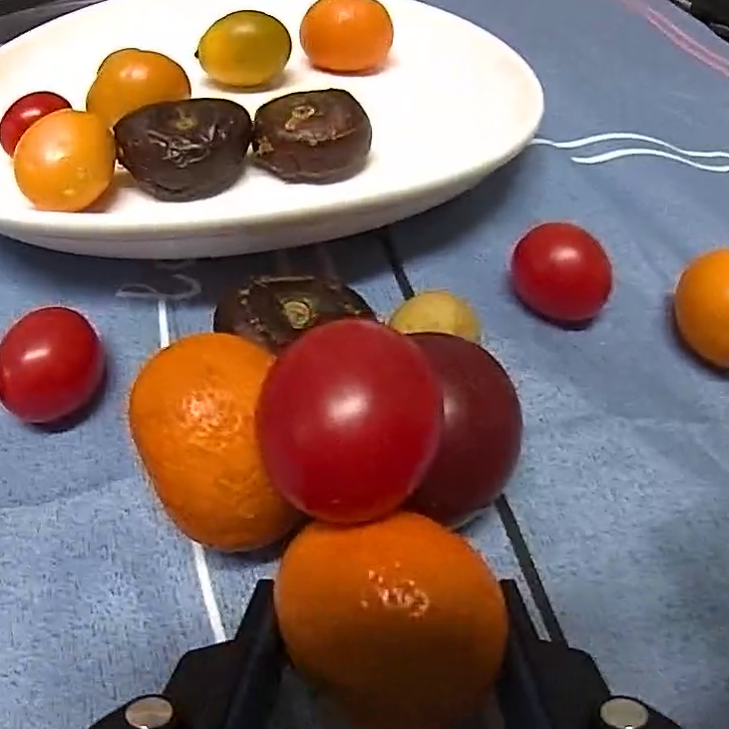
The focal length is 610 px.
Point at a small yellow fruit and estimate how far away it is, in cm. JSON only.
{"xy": [436, 313], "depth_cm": 14.8}
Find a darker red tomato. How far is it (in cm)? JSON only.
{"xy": [474, 431], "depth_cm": 11.5}
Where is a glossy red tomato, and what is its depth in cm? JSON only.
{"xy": [349, 421], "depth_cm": 8.6}
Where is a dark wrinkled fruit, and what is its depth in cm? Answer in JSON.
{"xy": [294, 306], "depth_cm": 15.0}
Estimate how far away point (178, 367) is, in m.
0.110
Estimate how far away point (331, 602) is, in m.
0.093
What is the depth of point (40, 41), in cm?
22.4
